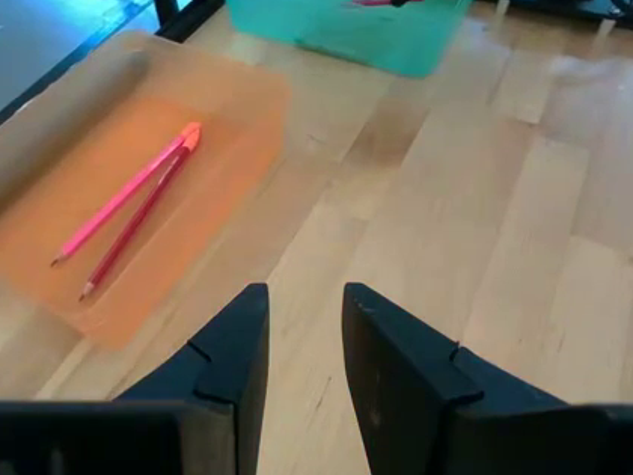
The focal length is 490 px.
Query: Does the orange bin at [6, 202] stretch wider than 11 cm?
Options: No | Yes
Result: Yes
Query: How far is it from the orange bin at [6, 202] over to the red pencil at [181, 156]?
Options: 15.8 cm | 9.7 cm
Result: 15.8 cm
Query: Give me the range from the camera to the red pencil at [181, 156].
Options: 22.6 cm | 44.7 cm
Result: 44.7 cm
